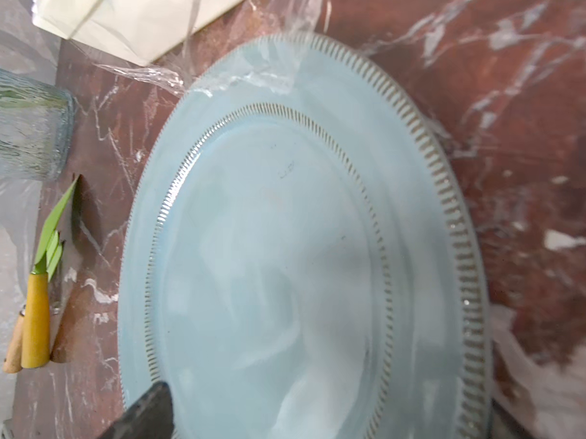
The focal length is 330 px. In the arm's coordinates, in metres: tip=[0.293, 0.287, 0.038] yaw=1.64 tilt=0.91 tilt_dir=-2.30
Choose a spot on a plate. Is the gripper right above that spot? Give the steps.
Plate: pixel (302, 310)
Going straight down, the gripper lands at: (358, 376)
Error right in the image ≈ -0.026 m
Error up in the image ≈ 0.018 m
Image right, in the arm's axes = (cos(yaw), sin(yaw)) = (cos(1.64), sin(1.64)) = (-0.069, 0.998)
Image up, in the arm's axes = (-sin(yaw), cos(yaw)) = (-0.998, -0.069)
Move = error right * image right + error up * image up = -0.026 * (-0.069, 0.998) + 0.018 * (-0.998, -0.069) = (-0.016, -0.027) m
Goal = tip + move = (0.293, 0.287) + (-0.016, -0.027) = (0.277, 0.260) m
Distance to move = sqrt((-0.016)^2 + (-0.027)^2) = 0.031 m
Lined up (within 0.02 m)? 0.031 >= 0.02, so no
